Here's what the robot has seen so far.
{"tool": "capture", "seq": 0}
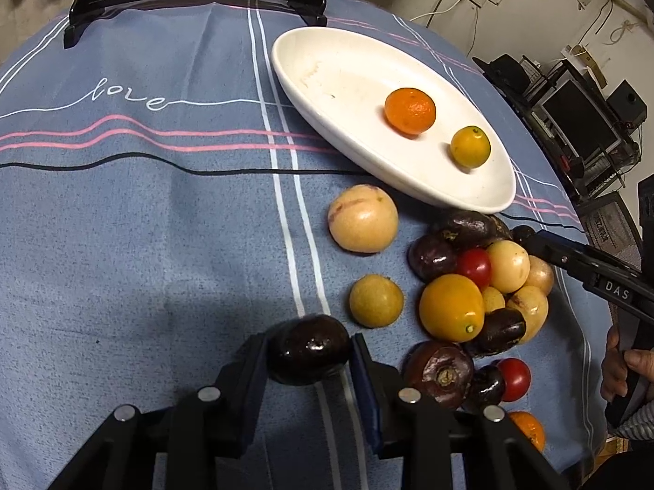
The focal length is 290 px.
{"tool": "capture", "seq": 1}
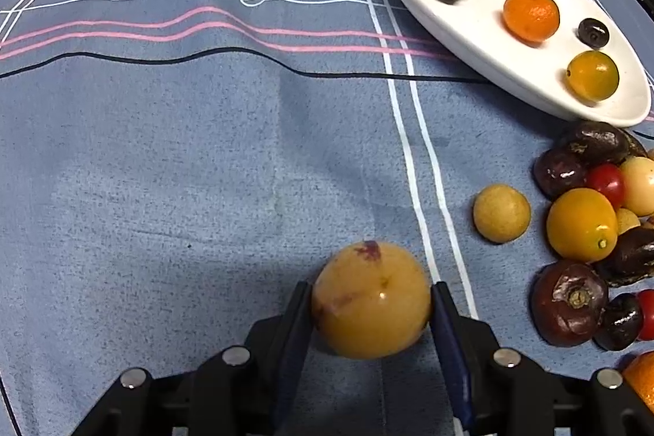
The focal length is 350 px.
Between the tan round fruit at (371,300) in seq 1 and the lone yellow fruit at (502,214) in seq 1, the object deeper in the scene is the lone yellow fruit.
